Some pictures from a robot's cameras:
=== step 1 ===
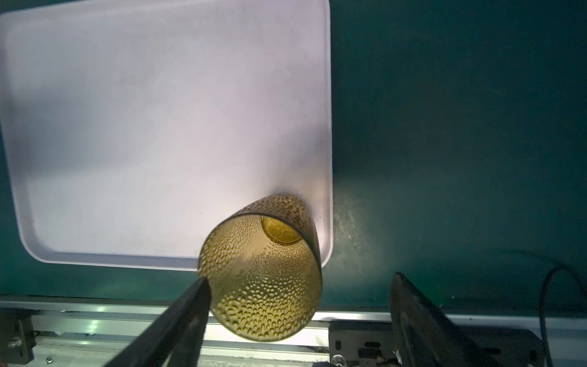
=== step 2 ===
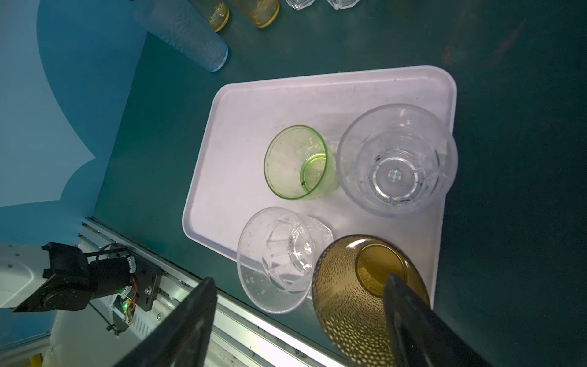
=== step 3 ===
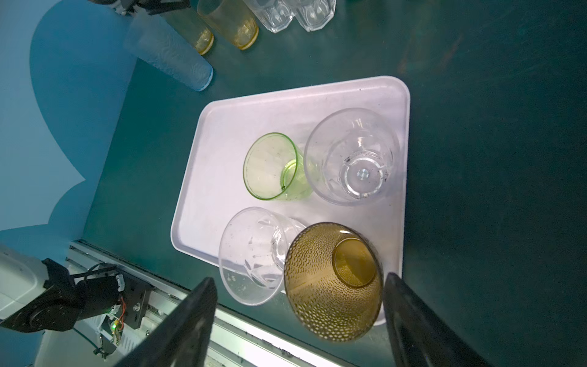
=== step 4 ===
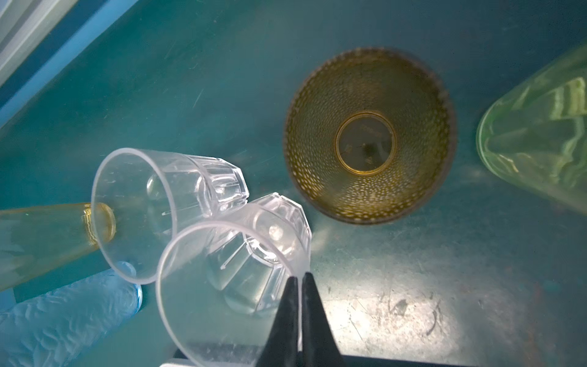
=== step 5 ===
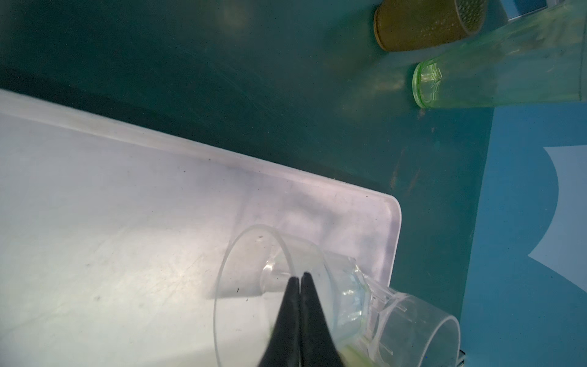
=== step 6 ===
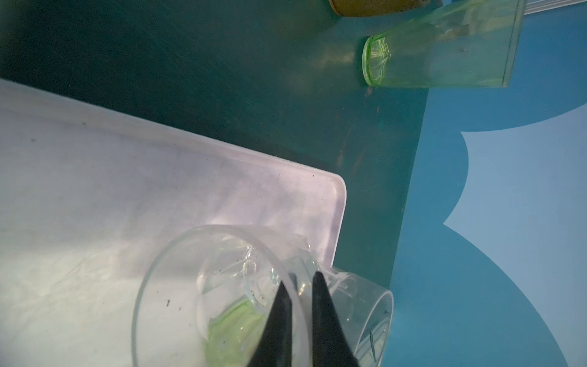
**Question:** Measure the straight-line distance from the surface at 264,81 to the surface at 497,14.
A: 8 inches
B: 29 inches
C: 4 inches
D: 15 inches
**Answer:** A

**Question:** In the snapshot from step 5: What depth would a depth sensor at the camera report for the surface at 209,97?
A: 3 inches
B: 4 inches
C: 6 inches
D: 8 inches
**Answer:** C

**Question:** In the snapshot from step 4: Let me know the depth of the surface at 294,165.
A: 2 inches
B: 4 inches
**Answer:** B

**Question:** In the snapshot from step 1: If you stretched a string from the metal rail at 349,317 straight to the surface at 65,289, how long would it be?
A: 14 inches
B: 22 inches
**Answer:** A

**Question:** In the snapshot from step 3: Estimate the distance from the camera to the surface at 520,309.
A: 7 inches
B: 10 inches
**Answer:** A

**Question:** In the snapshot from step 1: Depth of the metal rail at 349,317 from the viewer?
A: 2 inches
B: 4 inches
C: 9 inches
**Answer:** C

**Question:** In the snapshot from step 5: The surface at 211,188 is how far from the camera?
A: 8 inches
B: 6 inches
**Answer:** B

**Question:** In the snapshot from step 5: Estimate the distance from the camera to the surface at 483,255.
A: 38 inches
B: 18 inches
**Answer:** B

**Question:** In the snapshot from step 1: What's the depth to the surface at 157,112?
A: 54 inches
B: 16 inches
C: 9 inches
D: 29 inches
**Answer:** C

